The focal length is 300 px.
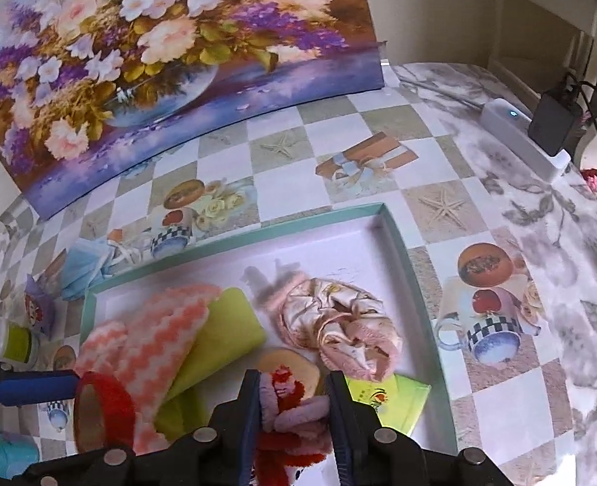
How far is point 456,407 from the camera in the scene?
6.46 inches

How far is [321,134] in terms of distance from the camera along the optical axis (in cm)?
31.8

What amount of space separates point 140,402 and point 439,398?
18.7cm

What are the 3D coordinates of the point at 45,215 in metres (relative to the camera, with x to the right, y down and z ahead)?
(-0.440, -0.075, 0.390)

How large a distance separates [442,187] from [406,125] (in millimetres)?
95

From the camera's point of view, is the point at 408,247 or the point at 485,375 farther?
the point at 408,247

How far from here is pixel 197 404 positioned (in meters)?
0.194

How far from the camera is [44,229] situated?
38.8cm

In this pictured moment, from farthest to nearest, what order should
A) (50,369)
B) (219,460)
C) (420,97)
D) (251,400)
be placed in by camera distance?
(420,97) > (50,369) > (251,400) > (219,460)

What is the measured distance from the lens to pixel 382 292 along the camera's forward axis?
216 mm

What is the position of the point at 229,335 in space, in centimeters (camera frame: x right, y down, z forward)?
(-4.9, 6.5, 20.3)

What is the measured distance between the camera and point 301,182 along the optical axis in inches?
11.31

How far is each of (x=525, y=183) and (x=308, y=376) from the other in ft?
0.939

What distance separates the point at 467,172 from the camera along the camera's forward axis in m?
0.261

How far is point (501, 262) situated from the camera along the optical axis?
0.209 metres

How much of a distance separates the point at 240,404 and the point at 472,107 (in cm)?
40.6

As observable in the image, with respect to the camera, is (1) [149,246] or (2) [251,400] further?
(1) [149,246]

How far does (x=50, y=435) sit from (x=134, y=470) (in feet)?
1.048

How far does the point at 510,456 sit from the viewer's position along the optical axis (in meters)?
0.132

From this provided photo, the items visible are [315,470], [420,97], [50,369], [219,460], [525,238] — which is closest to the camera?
[219,460]

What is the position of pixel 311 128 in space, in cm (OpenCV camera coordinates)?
(1.5, -13.2, 32.7)

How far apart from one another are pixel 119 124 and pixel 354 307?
0.378 metres

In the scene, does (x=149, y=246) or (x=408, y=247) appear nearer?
(x=408, y=247)
